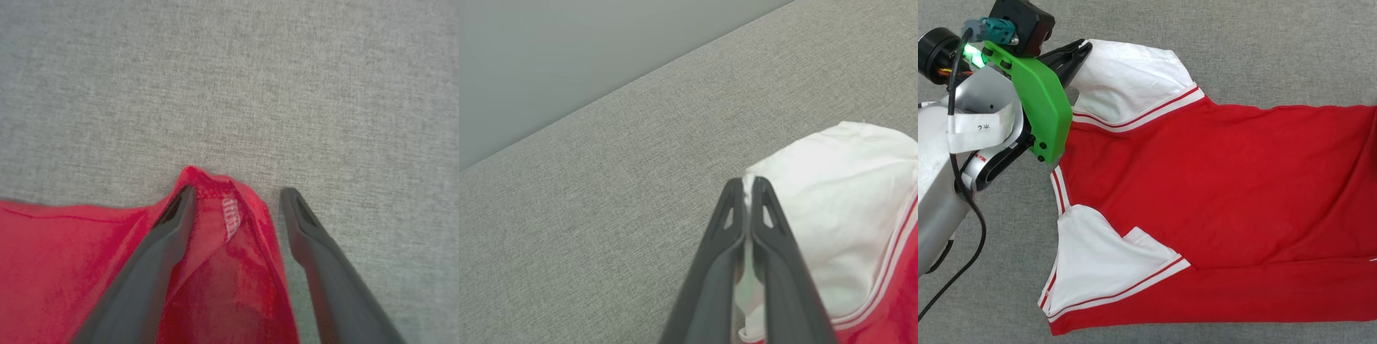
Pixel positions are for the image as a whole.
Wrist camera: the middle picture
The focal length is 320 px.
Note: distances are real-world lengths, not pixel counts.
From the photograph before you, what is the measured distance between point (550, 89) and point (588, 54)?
7.2cm

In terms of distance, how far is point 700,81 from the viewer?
25.1cm

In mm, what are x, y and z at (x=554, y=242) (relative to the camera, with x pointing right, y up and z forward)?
(-82, -44, 210)

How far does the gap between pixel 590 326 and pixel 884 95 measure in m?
0.238

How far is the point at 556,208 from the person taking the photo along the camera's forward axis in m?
0.221

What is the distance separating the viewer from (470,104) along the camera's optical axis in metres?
0.429

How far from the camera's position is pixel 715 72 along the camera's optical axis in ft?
0.825

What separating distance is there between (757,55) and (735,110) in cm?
6.0

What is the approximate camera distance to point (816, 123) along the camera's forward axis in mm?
208

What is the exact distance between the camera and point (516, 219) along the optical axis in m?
0.225

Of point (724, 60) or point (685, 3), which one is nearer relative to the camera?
point (724, 60)

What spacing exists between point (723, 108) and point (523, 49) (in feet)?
0.956

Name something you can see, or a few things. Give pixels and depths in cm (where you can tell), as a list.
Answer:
- pale wall [515,21]: 36.7 cm
- sleeve cloth [840,201]

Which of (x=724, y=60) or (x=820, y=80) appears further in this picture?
(x=724, y=60)

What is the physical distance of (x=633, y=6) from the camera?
15.95 inches

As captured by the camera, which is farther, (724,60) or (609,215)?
(724,60)

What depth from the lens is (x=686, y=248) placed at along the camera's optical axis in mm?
189

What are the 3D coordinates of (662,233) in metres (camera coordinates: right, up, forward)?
(-0.015, -0.037, 0.197)
